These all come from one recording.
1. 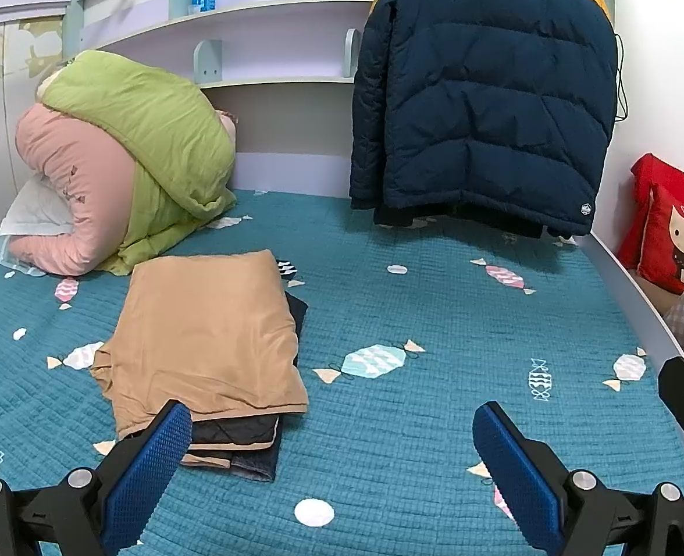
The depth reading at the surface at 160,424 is nine centimetres.
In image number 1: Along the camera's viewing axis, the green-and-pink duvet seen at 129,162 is sixty-five centimetres out.
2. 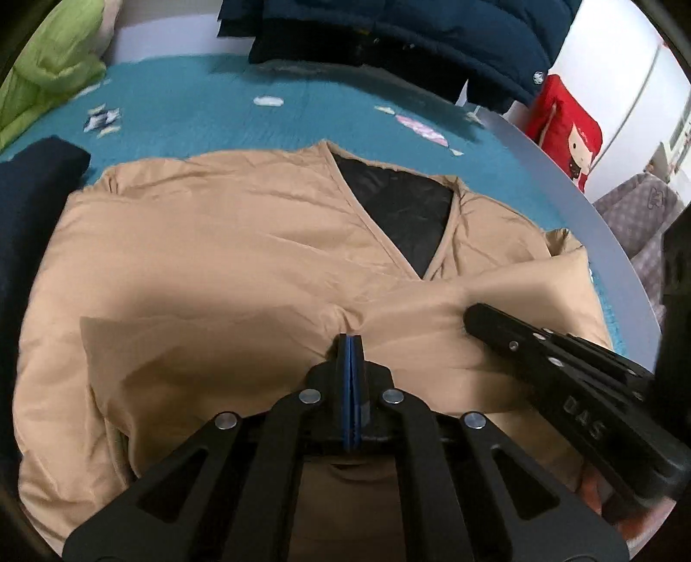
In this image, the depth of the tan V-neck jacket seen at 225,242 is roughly twelve centimetres.
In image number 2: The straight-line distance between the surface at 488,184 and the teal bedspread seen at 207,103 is forty centimetres.
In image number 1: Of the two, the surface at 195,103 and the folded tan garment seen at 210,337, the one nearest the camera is the folded tan garment seen at 210,337.
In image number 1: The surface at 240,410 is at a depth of thirty-four centimetres.
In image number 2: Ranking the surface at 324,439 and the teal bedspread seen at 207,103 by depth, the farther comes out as the teal bedspread seen at 207,103.
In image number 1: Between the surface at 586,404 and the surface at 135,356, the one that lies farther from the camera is the surface at 586,404.
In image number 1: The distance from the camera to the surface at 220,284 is forty-four centimetres.
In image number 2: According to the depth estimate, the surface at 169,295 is ten centimetres from the camera.
